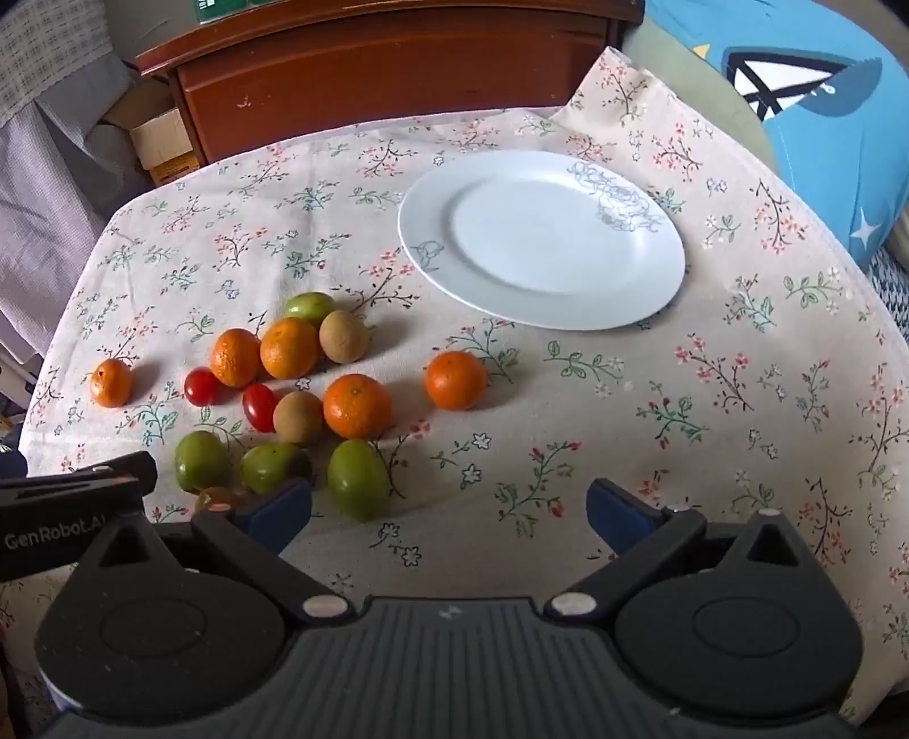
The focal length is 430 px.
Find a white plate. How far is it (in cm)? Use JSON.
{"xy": [544, 240], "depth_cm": 28.1}
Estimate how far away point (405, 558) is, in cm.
17.5
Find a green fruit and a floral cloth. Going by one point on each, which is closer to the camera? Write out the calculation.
Green fruit: at (358, 476), depth ≈ 17.3 cm
Floral cloth: at (762, 391), depth ≈ 21.3 cm
Compare the depths: 17.3 < 21.3
Closer to the camera: green fruit
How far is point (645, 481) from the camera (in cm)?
18.9
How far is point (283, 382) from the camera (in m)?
0.23
